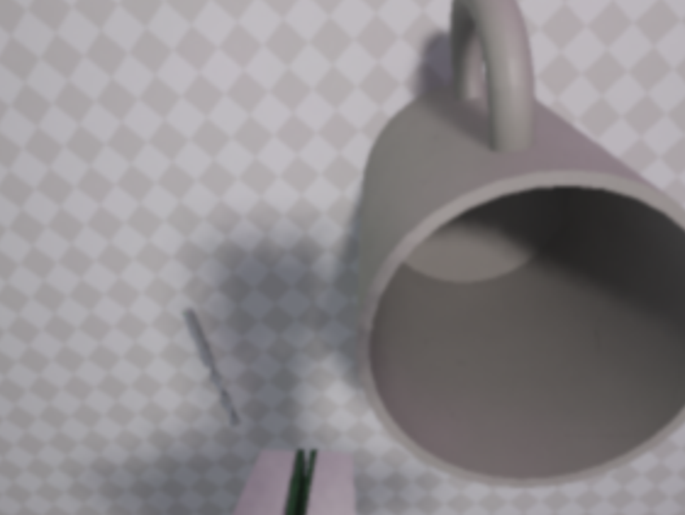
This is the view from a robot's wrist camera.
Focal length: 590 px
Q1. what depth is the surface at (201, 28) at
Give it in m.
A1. about 0.21 m

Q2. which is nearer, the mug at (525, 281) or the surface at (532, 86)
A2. the surface at (532, 86)

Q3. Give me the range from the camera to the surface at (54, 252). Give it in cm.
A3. about 25 cm

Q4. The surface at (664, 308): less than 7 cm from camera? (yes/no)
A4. no

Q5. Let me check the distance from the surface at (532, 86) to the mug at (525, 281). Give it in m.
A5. about 0.12 m

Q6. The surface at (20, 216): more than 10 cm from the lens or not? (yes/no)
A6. yes

